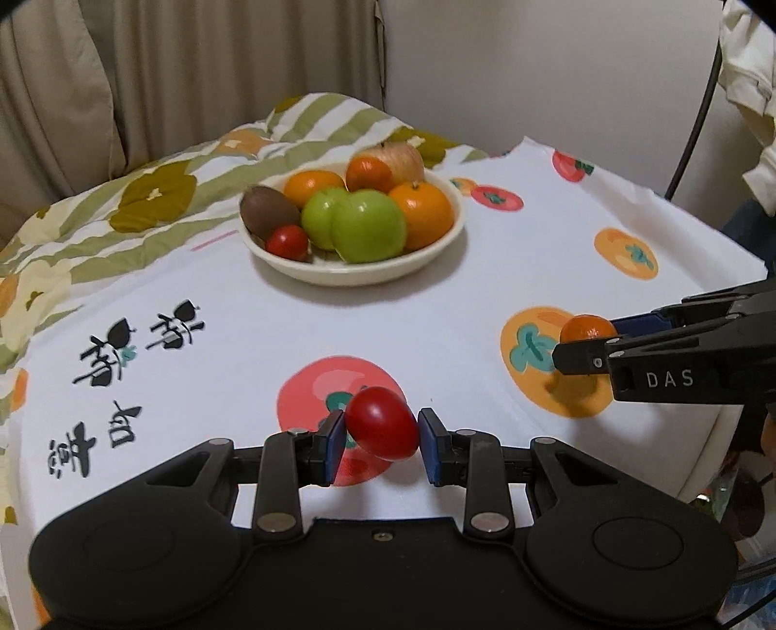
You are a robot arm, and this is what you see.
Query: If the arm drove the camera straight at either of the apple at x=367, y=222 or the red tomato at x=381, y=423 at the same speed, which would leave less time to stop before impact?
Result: the red tomato
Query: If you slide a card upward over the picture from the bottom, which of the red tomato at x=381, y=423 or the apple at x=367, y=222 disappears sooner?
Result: the red tomato
